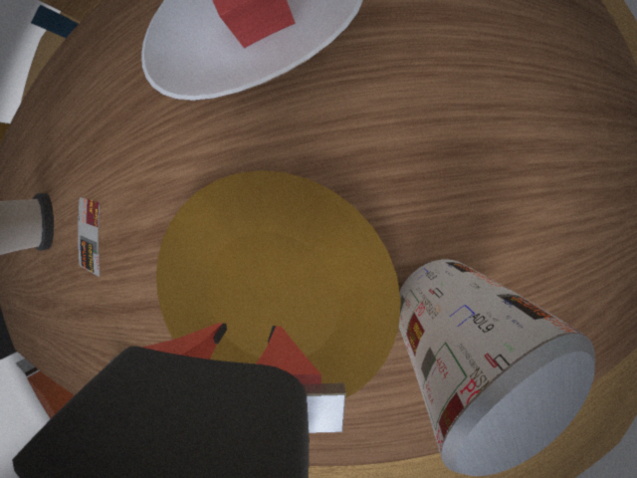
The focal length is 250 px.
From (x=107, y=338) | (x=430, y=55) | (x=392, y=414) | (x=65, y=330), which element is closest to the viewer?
(x=430, y=55)

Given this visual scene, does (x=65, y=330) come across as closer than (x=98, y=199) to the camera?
No

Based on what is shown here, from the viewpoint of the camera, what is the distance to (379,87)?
5.91 inches

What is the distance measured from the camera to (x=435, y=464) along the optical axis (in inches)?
44.39

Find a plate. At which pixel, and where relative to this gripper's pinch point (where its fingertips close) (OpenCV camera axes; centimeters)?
(281, 275), offset (1.2, -2.3, 4.3)

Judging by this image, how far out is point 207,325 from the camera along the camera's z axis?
0.182m

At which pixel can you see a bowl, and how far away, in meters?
(218, 60), 0.158 meters

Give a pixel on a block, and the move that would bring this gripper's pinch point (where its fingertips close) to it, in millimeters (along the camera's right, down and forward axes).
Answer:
(254, 18), offset (-8, -205, -3)

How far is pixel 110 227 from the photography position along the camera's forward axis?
197mm

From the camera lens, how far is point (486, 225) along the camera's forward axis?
152mm

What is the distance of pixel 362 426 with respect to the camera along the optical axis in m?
0.185

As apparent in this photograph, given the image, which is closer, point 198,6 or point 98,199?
point 198,6

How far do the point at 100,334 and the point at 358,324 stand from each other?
0.328m

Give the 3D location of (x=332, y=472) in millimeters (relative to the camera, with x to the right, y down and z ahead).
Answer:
(103, 1668, 1234)

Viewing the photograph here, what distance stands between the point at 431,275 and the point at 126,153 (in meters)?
0.278

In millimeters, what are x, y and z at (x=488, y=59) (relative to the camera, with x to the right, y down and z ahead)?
(138, -146, 132)

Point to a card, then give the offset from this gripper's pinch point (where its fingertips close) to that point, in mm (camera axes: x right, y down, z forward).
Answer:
(89, 235), offset (-228, -53, 76)

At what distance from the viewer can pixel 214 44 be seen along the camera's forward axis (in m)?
0.157

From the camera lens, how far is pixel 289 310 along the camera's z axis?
17.4 cm

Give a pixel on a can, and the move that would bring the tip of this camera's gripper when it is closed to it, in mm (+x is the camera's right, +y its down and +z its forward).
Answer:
(491, 367), offset (86, -13, -76)

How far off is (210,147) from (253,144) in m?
0.037

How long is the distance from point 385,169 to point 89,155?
31.9 cm
